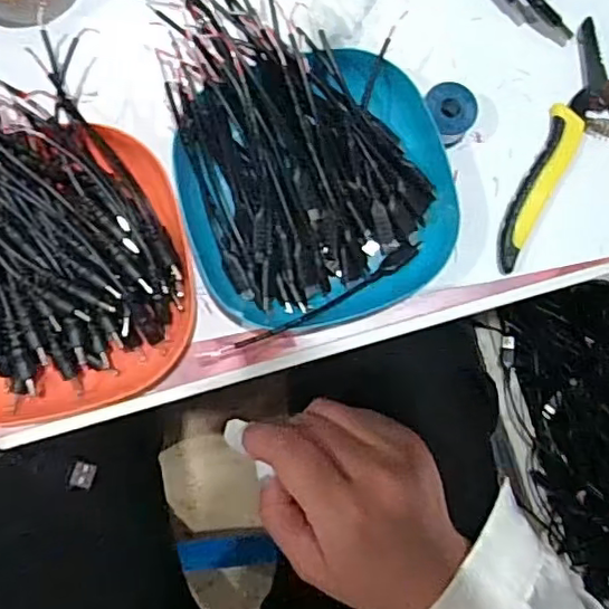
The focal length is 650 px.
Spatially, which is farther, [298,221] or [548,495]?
[548,495]

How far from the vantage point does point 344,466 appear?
1.055 ft

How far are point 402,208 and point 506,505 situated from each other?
0.183 m

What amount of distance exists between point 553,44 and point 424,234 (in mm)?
148

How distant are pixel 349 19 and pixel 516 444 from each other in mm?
523

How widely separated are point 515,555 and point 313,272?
7.43 inches

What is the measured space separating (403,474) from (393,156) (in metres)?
0.162

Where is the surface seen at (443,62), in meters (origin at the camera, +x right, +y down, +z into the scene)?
(0.083, -0.145, 0.368)

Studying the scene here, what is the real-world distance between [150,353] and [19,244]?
8.3cm

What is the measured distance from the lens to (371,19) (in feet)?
1.200

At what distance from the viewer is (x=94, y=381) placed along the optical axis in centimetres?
34.8

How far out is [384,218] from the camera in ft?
1.141

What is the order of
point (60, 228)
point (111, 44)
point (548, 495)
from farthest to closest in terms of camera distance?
point (548, 495)
point (111, 44)
point (60, 228)

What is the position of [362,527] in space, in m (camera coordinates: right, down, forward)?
(0.028, 0.100, 0.311)

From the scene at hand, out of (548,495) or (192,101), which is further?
(548,495)

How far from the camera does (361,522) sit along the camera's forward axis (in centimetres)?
31.1

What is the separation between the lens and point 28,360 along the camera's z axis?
32.7cm

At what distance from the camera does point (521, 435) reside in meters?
0.713

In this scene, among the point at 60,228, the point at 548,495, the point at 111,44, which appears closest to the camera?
the point at 60,228

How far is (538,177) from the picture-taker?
35.9 centimetres

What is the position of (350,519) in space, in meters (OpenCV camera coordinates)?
(0.022, 0.095, 0.309)

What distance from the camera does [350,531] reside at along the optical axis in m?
0.310
